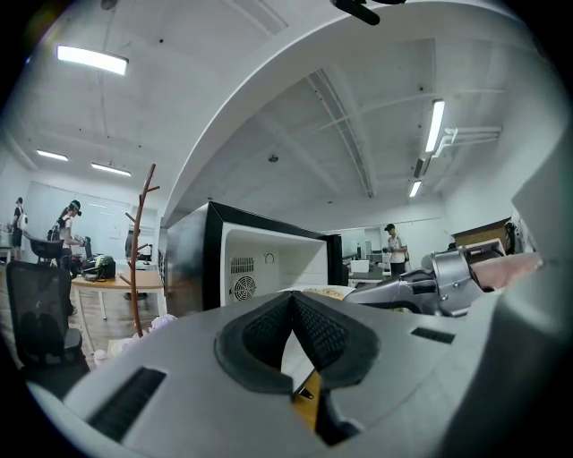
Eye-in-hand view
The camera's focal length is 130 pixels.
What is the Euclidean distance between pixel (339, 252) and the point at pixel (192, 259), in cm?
Around 41.5 cm.
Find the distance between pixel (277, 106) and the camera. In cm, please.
Around 170.9 cm.
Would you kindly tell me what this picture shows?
It shows a gripper's view of an open, microwave-like appliance in a white room, with a metallic robotic hand to the right and people working in the background.
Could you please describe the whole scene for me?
This is a wide fisheye view of a bright white room, with a dark gripper in the foreground and an open microwave-like appliance with a white interior just beyond it. A metallic robotic hand reaches in from the right, and a wooden coat stand and a black office chair are on the left. Several people in caps stand in the background beneath the ceiling lights.
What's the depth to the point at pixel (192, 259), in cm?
15.0 cm, roughly.
